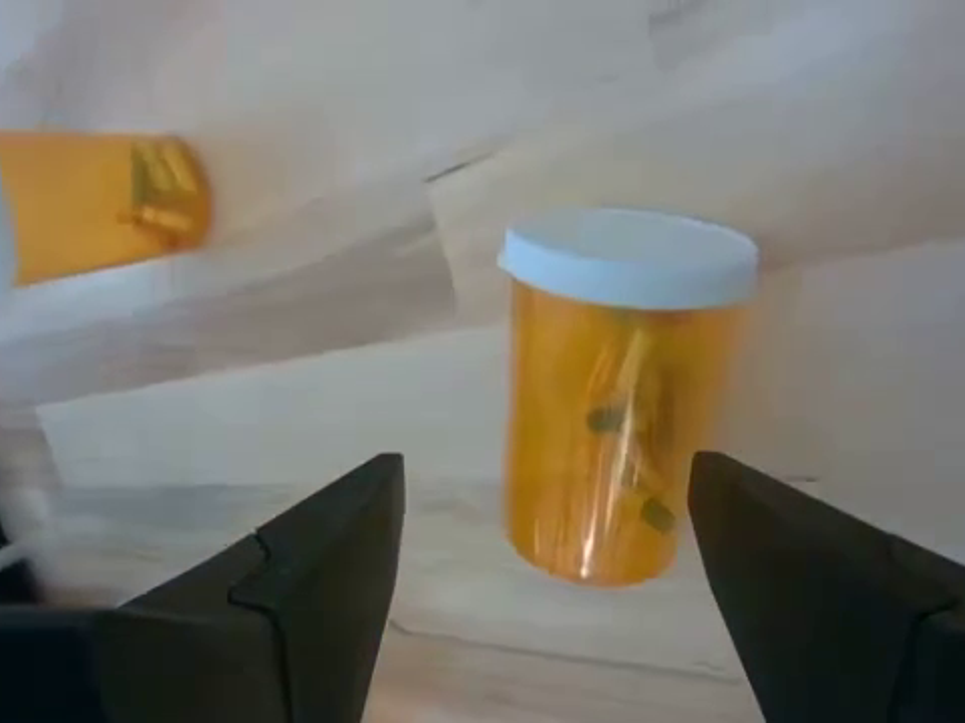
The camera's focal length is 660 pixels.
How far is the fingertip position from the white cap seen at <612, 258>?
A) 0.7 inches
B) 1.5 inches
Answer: B) 1.5 inches
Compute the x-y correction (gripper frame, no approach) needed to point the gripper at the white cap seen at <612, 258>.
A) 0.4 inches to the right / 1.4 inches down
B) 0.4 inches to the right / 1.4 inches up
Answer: B) 0.4 inches to the right / 1.4 inches up
